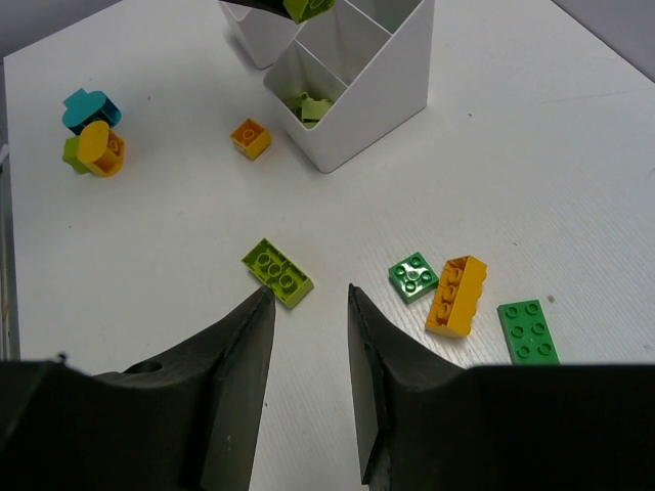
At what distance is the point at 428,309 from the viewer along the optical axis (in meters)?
0.35

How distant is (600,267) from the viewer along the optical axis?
335 mm

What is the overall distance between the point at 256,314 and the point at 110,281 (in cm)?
37.9

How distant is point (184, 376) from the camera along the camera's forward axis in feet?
0.22

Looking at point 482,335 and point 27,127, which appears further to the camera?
point 27,127

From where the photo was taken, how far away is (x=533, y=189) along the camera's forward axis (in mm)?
374

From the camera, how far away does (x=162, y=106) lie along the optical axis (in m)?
0.52

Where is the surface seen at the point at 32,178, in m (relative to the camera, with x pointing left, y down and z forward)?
(0.385, -0.095, 0.516)

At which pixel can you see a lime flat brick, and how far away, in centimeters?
(277,273), 37.8 centimeters

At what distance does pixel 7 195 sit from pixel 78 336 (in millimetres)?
250

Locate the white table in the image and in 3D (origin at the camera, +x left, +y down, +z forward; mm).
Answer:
[573, 153], at (-236, -94, 381)

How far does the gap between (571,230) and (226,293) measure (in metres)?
0.32

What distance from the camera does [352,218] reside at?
400 mm

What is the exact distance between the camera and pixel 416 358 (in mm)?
83

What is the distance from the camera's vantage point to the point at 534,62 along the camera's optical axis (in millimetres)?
434

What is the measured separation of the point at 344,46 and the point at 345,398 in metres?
0.35

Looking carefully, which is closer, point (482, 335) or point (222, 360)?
point (222, 360)

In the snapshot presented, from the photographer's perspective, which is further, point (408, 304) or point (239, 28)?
point (239, 28)

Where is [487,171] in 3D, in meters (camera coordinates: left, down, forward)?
(-0.157, -0.079, 0.392)
